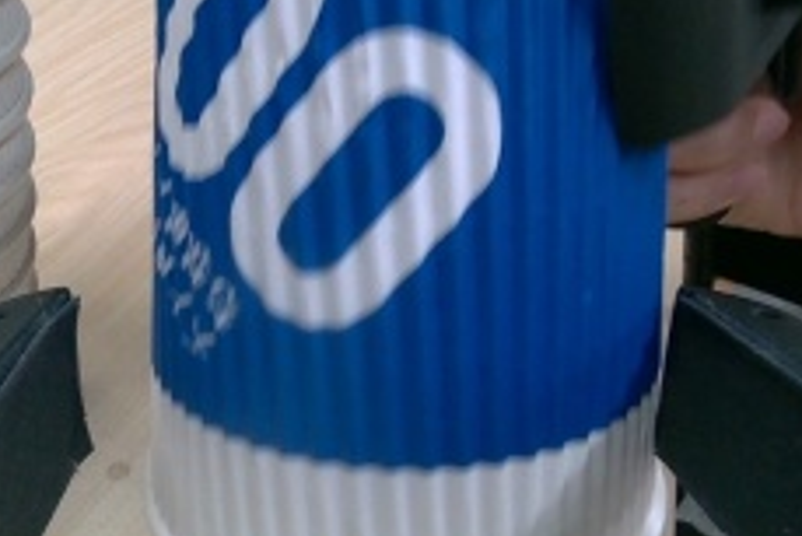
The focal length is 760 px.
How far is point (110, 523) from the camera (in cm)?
19.5
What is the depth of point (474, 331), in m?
0.08
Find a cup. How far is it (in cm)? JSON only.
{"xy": [408, 499], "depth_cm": 8.2}
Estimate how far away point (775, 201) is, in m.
0.19
